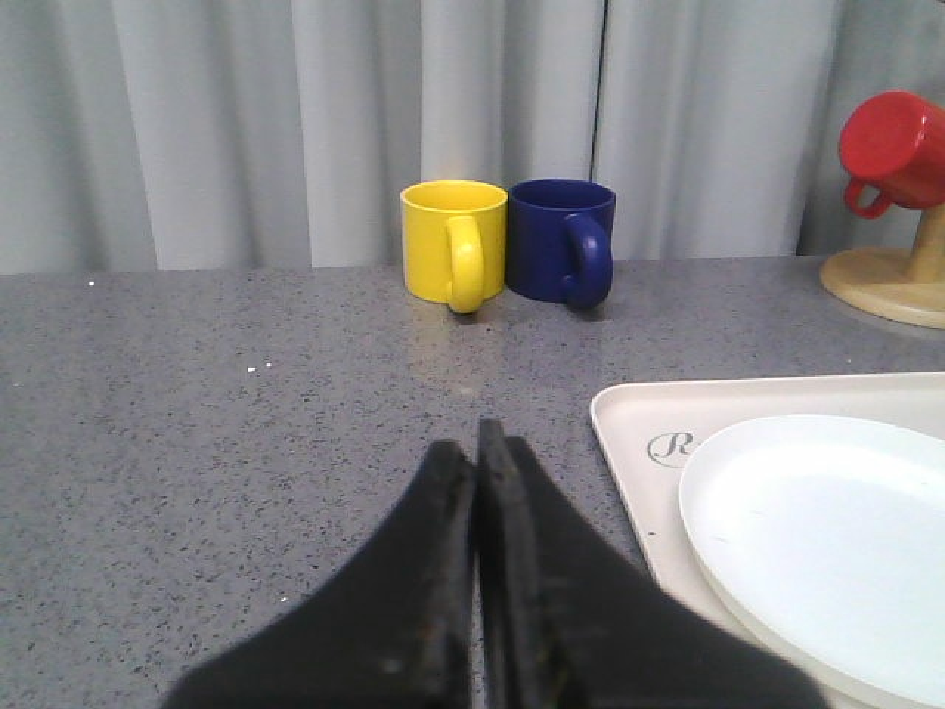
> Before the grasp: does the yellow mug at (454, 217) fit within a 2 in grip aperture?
no
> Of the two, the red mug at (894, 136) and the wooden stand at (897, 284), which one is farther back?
the wooden stand
